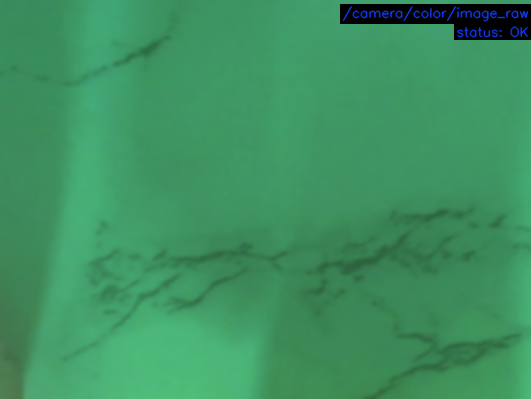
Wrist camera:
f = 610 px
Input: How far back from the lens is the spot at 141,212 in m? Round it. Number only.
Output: 0.10
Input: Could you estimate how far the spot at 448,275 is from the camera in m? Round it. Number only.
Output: 0.10
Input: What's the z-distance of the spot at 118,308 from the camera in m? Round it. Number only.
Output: 0.10
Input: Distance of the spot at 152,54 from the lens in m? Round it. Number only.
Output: 0.11
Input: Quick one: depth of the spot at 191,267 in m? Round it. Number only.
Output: 0.10
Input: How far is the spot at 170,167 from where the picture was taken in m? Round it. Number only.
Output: 0.11
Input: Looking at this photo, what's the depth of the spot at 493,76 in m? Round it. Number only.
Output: 0.11
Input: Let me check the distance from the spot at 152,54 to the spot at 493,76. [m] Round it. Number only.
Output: 0.06
